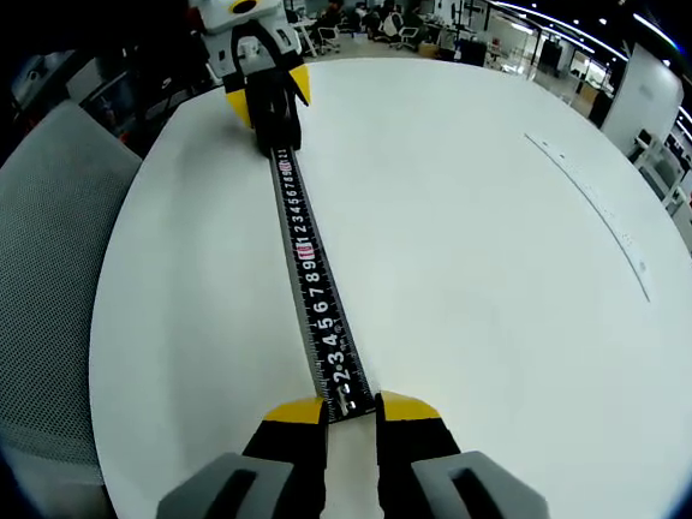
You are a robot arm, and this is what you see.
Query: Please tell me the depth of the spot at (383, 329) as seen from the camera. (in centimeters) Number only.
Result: 14.4
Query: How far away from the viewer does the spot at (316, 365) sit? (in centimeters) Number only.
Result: 12.2
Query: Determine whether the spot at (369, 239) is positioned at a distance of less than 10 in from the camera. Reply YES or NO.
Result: YES
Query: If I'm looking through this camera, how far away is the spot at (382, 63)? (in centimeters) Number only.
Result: 47.0
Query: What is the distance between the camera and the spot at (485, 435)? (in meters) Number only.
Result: 0.104
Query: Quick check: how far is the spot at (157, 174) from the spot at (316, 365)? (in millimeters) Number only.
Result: 316
